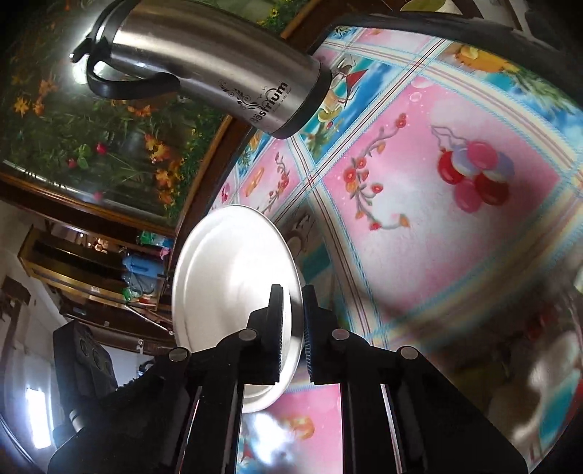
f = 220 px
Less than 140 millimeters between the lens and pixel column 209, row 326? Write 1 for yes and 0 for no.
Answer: 0
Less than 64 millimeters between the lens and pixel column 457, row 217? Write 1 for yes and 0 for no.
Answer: 0
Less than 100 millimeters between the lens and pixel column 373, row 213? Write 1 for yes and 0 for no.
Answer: 0
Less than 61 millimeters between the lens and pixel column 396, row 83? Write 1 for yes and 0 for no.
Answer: 0
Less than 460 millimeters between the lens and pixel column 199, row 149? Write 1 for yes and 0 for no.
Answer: 0
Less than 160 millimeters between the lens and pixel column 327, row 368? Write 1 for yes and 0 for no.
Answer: 1
